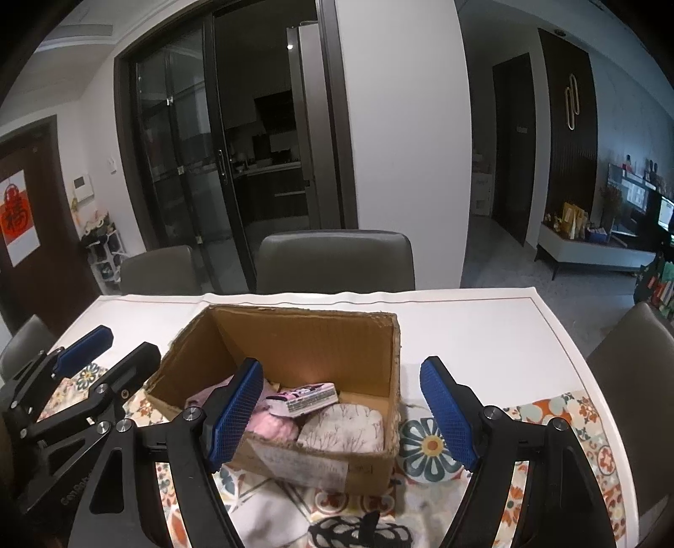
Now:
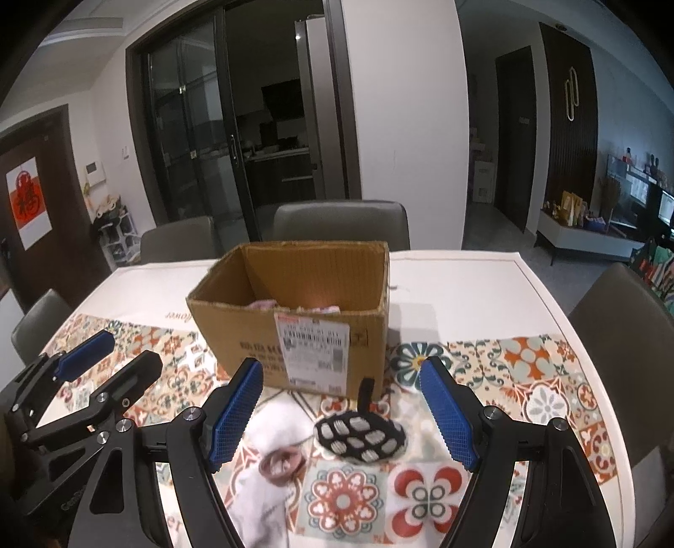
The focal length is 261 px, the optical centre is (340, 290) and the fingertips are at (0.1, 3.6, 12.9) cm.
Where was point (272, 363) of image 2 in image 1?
[255, 455]
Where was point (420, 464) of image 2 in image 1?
out of view
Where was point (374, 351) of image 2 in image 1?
[380, 476]
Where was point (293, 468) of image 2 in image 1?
out of view
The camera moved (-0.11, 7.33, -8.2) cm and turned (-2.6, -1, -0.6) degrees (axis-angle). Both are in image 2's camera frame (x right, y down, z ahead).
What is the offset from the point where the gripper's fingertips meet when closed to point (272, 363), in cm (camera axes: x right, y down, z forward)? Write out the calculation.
In image 1: (255, 455)
Lens distortion: too large to triangulate
Estimated depth: about 29.4 cm
Right of the camera: about -8.1 cm
Down from the camera: about 8.7 cm
Offset = (right, down, depth) - fingertips = (-8.1, 8.7, 29.4) - (0.1, 3.6, 12.9) = (-8.2, 5.1, 16.5) cm
Is that point where the fingertips would close? no
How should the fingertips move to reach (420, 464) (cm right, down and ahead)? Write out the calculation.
In image 1: out of view, so can't triangulate
Estimated depth: about 23.2 cm
Right of the camera: about 8.8 cm
Down from the camera: about 19.4 cm
Offset = (right, down, depth) - fingertips = (8.8, 19.4, 23.2) - (0.1, 3.6, 12.9) = (8.7, 15.8, 10.3) cm
Is that point where the fingertips would close? no
